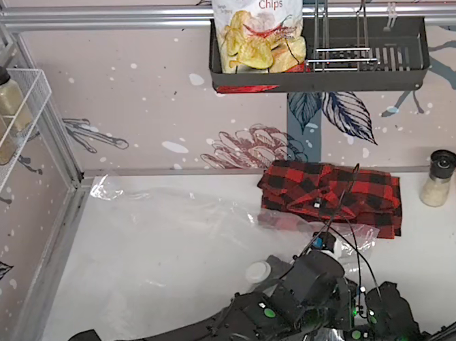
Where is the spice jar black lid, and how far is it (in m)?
(1, 92), 0.814 m
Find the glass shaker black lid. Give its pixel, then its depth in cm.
(437, 188), 113.7 cm
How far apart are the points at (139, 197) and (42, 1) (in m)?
0.44
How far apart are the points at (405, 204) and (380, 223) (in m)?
0.14
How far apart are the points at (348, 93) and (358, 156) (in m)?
0.18
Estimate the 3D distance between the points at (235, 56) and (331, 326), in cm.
49.6
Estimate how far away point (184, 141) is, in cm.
123.8
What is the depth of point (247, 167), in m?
1.27
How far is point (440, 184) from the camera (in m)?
1.12
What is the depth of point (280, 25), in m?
0.86
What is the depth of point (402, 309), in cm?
76.2
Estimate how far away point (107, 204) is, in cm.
116.1
